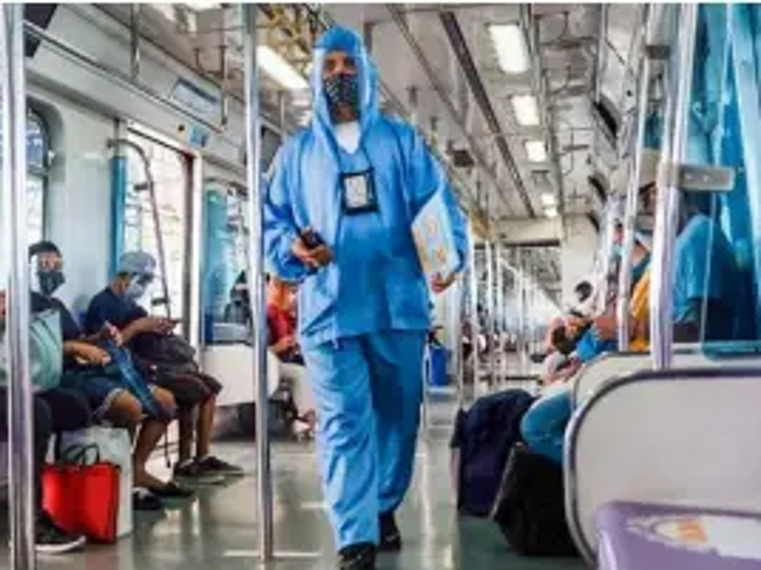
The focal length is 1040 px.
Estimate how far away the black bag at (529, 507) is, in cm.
320.5
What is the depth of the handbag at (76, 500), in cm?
364.8
